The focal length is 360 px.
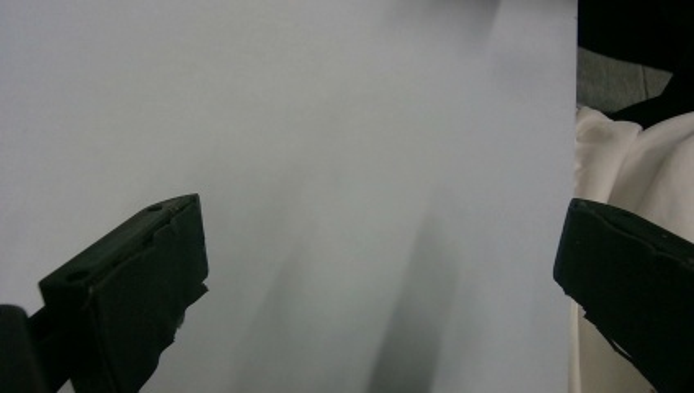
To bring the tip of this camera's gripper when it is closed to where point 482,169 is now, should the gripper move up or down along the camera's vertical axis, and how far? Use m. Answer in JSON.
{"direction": "up", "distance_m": 0.021}

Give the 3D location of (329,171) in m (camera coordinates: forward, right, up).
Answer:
(0.164, -0.008, 0.012)

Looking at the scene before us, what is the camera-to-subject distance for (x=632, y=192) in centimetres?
20.7

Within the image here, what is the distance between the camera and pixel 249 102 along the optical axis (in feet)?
0.576

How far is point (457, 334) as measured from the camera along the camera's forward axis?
13.7 centimetres

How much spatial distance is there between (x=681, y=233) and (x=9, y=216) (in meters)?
0.291

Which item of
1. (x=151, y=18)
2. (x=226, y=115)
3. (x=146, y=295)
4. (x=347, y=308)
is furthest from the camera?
(x=151, y=18)

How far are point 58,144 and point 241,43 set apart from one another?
0.101 meters

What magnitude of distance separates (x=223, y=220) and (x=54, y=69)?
0.112 meters

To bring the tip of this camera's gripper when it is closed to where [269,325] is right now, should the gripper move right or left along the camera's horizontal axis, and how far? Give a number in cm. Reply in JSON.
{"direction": "left", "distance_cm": 3.7}

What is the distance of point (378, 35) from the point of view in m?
0.222

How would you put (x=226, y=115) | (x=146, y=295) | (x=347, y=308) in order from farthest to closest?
(x=226, y=115), (x=347, y=308), (x=146, y=295)

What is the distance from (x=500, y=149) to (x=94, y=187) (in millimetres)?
190

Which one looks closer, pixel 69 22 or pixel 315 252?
pixel 315 252

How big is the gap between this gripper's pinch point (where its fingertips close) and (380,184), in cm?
5.4

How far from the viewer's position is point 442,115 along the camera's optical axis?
195 mm

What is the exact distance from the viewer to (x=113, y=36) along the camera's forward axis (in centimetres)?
18.0

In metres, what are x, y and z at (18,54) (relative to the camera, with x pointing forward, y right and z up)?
(0.164, -0.152, 0.066)

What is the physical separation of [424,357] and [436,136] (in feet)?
0.356

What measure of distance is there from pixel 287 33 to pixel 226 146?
0.290ft

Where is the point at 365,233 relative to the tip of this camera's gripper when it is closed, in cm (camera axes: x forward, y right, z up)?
(3.8, -0.2, -0.8)

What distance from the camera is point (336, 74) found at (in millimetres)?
197

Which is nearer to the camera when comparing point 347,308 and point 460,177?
point 347,308

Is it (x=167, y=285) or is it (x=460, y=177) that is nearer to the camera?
(x=167, y=285)

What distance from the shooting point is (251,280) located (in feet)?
0.435

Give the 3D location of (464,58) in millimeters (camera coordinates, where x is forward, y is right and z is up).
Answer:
(225, 74, 88)

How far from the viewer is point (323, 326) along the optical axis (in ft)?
0.424
